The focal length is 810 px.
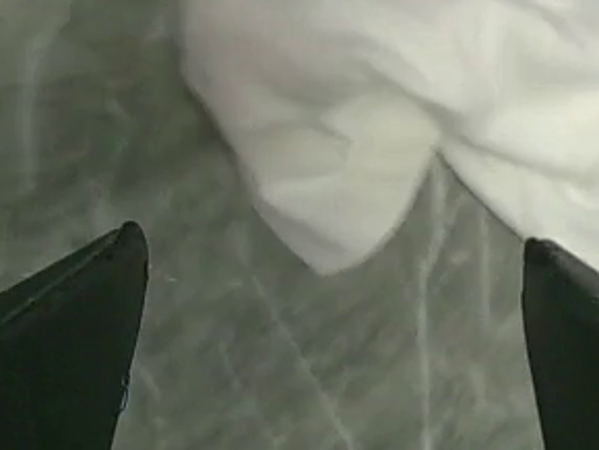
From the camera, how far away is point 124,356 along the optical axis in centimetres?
14.2

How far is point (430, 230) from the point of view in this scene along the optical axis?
30.7 cm

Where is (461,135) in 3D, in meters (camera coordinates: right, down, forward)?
(0.060, -0.033, 0.294)

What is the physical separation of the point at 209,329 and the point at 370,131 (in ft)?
0.28

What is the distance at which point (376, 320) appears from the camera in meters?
0.30

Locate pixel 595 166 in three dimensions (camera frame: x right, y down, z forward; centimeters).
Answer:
(12.2, -2.4, 32.4)

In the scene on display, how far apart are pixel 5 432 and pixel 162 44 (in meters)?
0.18

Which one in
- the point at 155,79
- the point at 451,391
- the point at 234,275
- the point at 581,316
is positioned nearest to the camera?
the point at 581,316

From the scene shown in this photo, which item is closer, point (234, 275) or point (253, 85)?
point (253, 85)

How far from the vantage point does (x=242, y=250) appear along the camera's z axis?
279mm

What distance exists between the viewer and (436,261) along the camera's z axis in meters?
0.31

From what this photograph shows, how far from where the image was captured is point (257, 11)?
252mm

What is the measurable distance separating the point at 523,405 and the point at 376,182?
0.419ft

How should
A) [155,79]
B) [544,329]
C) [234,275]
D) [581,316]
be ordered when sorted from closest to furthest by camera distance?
1. [581,316]
2. [544,329]
3. [155,79]
4. [234,275]

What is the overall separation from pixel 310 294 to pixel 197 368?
4.6 cm

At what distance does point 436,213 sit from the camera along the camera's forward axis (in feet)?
1.01

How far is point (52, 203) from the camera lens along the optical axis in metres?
0.25

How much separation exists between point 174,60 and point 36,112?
0.04 meters

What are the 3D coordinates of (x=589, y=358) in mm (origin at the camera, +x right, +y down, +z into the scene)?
(38, 17, 105)

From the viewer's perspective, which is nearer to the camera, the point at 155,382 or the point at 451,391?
the point at 155,382

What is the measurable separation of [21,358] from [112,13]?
0.563ft

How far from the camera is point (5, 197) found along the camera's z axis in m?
0.25

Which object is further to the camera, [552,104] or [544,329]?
[552,104]
